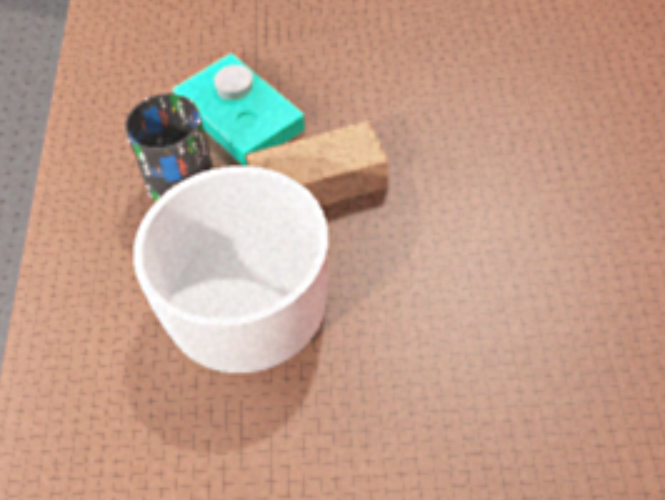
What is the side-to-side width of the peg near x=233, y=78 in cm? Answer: 3.1
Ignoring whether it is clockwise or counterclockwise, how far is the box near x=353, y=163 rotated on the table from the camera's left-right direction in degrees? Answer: 17
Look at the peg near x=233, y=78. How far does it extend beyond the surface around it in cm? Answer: 1.0
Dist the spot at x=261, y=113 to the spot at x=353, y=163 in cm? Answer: 10.6
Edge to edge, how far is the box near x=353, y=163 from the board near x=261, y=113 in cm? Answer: 1.5
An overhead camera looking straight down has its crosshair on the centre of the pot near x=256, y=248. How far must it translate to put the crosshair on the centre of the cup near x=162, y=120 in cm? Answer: 13.2
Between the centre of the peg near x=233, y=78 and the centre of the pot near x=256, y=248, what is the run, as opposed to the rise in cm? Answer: 20.6
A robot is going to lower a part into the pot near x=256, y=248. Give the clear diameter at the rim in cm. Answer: 12.2
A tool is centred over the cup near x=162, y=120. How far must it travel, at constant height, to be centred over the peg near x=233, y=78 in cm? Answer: 9.8
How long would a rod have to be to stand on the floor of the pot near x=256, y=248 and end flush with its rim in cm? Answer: 7.1
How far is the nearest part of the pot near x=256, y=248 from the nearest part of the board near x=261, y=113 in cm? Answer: 6.7
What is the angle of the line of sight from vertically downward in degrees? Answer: 36
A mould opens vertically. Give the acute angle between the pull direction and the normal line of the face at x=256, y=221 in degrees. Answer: 84
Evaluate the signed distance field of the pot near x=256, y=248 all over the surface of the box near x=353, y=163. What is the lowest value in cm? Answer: 0.9
